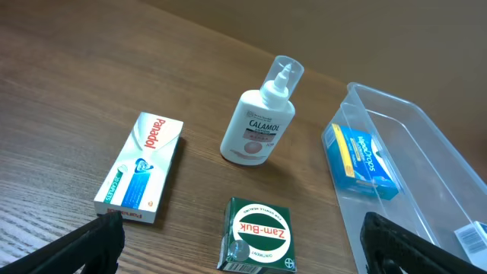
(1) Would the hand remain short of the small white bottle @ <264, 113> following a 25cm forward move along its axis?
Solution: No.
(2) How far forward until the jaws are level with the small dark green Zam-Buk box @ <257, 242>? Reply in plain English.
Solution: In the gripper's forward direction, the gap from the tips to the small dark green Zam-Buk box @ <257, 242> measures 8.5cm.
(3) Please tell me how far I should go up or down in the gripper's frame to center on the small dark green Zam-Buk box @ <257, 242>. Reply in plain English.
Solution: For the arm to point straight at the small dark green Zam-Buk box @ <257, 242>, its up/down shift in the gripper's own frame is 10.8cm down.
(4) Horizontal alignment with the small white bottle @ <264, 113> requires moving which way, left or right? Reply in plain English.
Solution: To line up with the small white bottle @ <264, 113>, the gripper must shift right.
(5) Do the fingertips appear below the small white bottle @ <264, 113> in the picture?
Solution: Yes.
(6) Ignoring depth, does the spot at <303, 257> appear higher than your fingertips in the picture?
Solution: No.
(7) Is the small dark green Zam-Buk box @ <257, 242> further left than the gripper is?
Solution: No.
